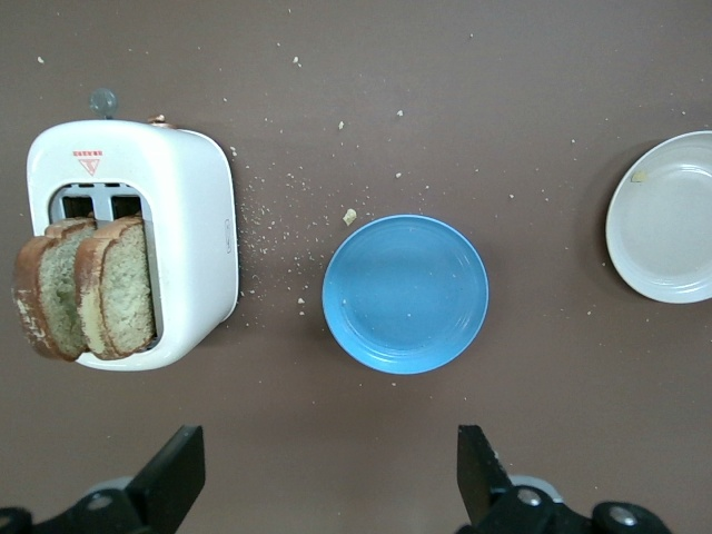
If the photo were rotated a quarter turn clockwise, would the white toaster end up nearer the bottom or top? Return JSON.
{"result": "top"}
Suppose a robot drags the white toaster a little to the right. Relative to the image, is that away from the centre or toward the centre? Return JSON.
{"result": "toward the centre"}
